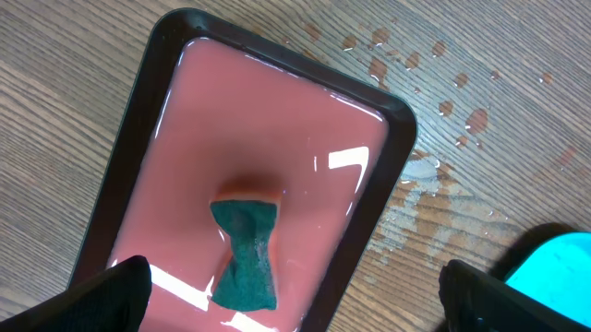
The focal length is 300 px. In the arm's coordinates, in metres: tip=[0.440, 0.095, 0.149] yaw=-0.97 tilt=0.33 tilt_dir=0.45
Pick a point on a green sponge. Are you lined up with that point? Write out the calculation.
Green sponge: pixel (247, 254)
Spot straight below the gripper: (285, 185)
Offset right in the picture: about -0.029 m
Offset up in the picture: about -0.047 m
Picture right, in the arm's axes = (cos(yaw), sin(yaw)) = (cos(-0.97), sin(-0.97)) = (0.565, -0.825)
Picture up, in the arm's axes = (-sin(yaw), cos(yaw)) = (0.825, 0.565)
Move = offset right * picture right + offset up * picture up = -0.029 * (0.565, -0.825) + (-0.047) * (0.825, 0.565) = (-0.055, -0.003) m
New position = tip + move = (0.440, 0.095) + (-0.055, -0.003) = (0.385, 0.092) m
Distance to move = sqrt((-0.055)^2 + (-0.003)^2) = 0.055 m
Lined up (within 0.02 m)? 0.055 >= 0.02, so no
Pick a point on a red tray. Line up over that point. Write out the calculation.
Red tray: pixel (277, 120)
Spot straight below the gripper: (285, 185)
Offset right in the picture: about -0.007 m
Offset up in the picture: about 0.052 m
Picture right, in the arm's axes = (cos(yaw), sin(yaw)) = (cos(-0.97), sin(-0.97)) = (0.565, -0.825)
Picture up, in the arm's axes = (-sin(yaw), cos(yaw)) = (0.825, 0.565)
Move = offset right * picture right + offset up * picture up = -0.007 * (0.565, -0.825) + 0.052 * (0.825, 0.565) = (0.039, 0.035) m
New position = tip + move = (0.440, 0.095) + (0.039, 0.035) = (0.479, 0.130) m
Distance to move = sqrt(0.039^2 + 0.035^2) = 0.052 m
Lined up to begin with (within 0.02 m)? 0.052 >= 0.02, so no
